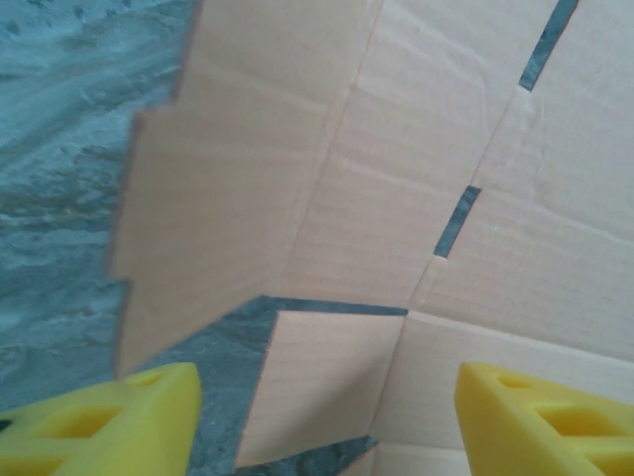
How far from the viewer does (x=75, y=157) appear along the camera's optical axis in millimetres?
284

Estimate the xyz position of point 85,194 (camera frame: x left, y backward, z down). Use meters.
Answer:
(0.163, -0.266, -0.030)

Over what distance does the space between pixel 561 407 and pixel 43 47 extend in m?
0.46

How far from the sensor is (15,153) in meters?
0.28

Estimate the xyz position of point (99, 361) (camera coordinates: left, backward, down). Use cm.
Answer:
(11.9, -20.7, 6.6)

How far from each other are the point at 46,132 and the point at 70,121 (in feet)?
0.06

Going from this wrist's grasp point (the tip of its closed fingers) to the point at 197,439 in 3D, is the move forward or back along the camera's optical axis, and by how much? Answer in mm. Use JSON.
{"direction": "forward", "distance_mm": 101}

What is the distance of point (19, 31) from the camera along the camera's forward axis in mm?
358

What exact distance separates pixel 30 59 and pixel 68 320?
26.4 cm

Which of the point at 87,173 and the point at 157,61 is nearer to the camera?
the point at 87,173

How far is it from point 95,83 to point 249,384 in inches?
11.44

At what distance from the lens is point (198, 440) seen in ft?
0.64

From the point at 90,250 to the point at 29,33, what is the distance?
0.26 metres

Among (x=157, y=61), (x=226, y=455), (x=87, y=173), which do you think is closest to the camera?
(x=226, y=455)

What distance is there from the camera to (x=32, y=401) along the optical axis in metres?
0.19

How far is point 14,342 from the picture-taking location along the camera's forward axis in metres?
0.20

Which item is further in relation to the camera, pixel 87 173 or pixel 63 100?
pixel 63 100

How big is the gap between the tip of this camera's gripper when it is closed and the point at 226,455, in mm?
132

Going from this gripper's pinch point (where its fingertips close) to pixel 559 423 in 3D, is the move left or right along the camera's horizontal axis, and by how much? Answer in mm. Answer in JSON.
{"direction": "right", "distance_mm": 42}

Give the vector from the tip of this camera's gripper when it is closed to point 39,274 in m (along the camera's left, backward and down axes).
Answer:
(0.170, -0.136, -0.014)

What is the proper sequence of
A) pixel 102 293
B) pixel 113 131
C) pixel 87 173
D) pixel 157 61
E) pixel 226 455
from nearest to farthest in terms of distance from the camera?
pixel 226 455
pixel 102 293
pixel 87 173
pixel 113 131
pixel 157 61

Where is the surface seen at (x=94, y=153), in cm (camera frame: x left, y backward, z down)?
(17.0, -28.9, -6.4)

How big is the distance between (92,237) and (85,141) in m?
0.09

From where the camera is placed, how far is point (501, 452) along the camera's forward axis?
7.0cm

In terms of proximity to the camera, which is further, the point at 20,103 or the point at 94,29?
the point at 94,29

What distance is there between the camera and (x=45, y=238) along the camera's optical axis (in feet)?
0.80

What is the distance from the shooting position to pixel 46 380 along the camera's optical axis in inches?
7.77
